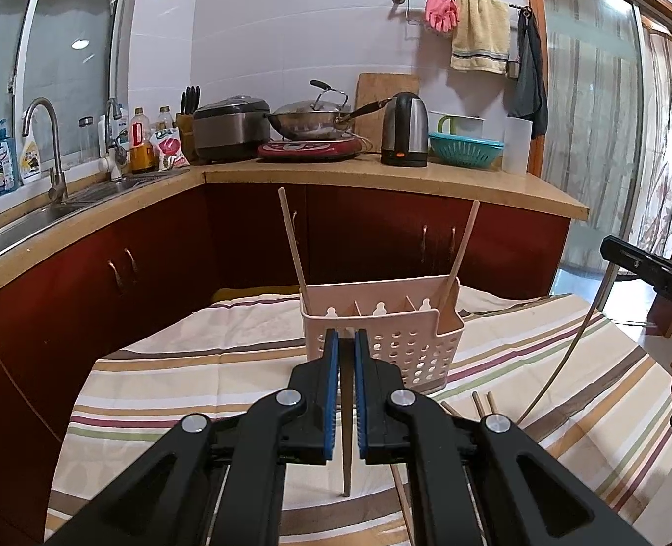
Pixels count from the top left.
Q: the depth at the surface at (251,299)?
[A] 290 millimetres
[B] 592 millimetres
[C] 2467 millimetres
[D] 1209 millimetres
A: [B] 592 millimetres
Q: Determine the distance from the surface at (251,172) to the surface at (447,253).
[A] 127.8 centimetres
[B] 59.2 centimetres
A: [B] 59.2 centimetres
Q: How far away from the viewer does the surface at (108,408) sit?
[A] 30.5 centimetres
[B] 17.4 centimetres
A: [A] 30.5 centimetres
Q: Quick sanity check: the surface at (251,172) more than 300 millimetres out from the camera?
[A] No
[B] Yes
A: [B] Yes
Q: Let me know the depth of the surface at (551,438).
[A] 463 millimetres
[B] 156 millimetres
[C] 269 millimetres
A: [C] 269 millimetres
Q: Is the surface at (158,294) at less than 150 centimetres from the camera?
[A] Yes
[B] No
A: [A] Yes
